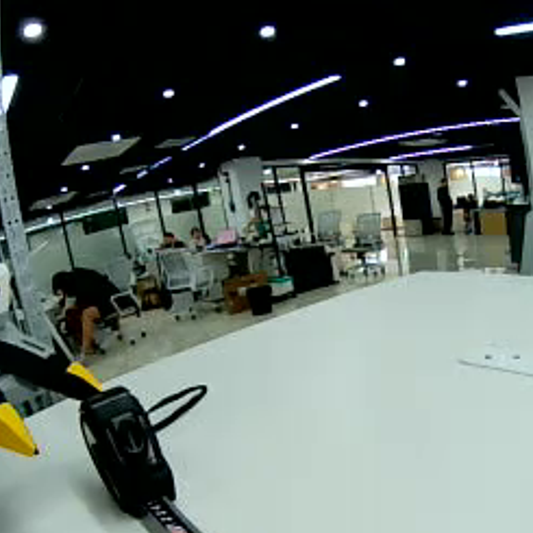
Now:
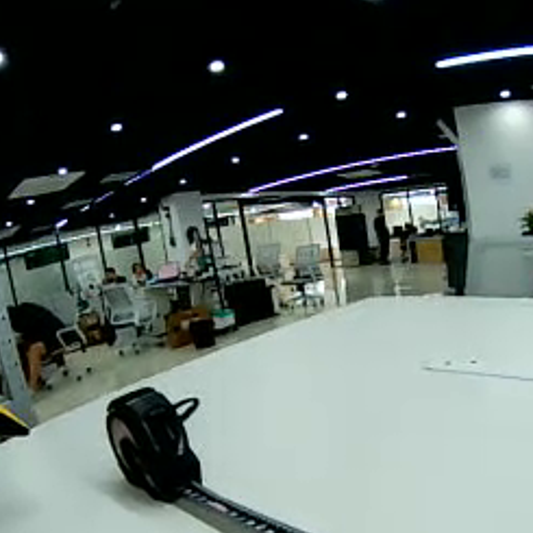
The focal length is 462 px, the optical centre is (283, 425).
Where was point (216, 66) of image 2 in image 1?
[267, 31]
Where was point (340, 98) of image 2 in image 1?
[398, 65]
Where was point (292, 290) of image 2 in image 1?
[352, 258]
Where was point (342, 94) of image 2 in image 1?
[400, 61]
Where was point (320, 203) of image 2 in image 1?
[383, 171]
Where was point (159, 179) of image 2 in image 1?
[217, 144]
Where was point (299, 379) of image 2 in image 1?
[319, 368]
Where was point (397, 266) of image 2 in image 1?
[460, 237]
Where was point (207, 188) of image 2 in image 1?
[267, 153]
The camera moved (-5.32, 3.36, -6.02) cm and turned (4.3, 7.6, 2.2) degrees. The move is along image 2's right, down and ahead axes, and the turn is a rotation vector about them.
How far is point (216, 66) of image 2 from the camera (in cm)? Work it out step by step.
Match in image 1: (267, 31)
Lens distortion: too large to triangulate
Depth by eye ≈ 314.0 cm
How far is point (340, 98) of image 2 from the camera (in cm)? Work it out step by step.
Match in image 1: (398, 65)
Lens distortion: too large to triangulate
Depth by eye ≈ 418.4 cm
